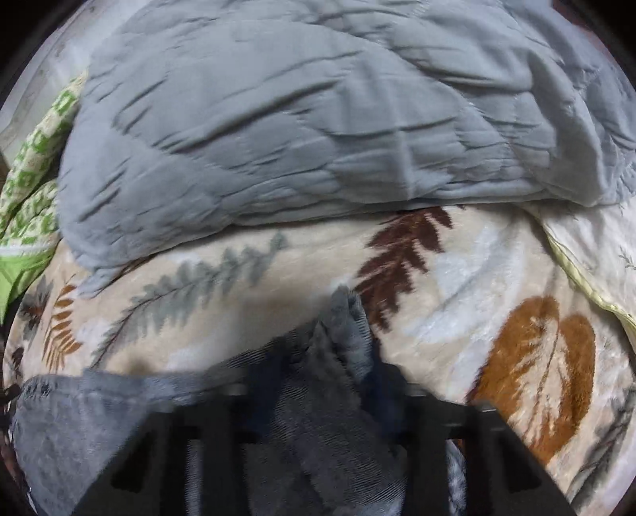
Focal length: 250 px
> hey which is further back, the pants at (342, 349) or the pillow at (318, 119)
the pants
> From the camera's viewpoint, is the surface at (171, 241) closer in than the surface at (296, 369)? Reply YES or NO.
NO
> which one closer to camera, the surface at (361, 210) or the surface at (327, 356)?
the surface at (327, 356)
